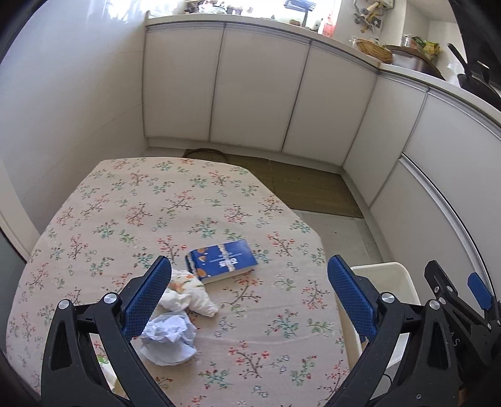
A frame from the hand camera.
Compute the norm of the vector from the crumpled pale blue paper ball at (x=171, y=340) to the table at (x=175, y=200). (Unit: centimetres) ~27.8 centimetres
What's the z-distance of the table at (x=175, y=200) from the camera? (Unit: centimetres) ~38.0 centimetres
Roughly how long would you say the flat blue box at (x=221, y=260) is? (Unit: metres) ~0.107 metres
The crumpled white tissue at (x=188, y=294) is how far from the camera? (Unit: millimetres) ~226 millimetres
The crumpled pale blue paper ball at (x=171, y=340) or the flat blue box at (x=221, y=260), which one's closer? the crumpled pale blue paper ball
